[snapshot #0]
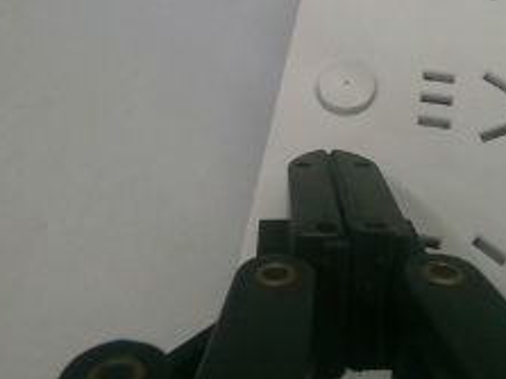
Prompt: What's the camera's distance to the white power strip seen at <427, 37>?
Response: approximately 129 millimetres

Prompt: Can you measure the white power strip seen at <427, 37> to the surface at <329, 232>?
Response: approximately 80 millimetres

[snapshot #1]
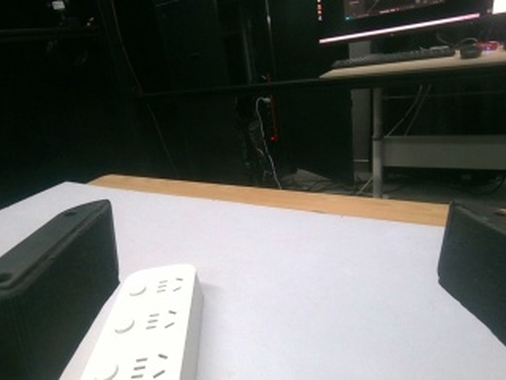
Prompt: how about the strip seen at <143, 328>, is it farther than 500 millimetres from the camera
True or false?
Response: false

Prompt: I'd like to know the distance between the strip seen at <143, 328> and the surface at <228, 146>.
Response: approximately 1560 millimetres

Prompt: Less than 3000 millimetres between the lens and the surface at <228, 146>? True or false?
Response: true

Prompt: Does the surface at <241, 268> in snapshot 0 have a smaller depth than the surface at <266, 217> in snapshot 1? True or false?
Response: true

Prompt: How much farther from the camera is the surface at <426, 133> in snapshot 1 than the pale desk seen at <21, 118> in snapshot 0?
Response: 1774 millimetres

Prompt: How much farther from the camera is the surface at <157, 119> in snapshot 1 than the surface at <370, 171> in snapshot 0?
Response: 1482 millimetres

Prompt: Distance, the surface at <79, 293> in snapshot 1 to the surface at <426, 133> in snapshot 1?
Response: approximately 2145 millimetres

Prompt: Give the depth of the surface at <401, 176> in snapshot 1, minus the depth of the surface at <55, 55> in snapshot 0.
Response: 1937 millimetres

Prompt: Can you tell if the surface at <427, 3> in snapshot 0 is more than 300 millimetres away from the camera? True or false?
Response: false

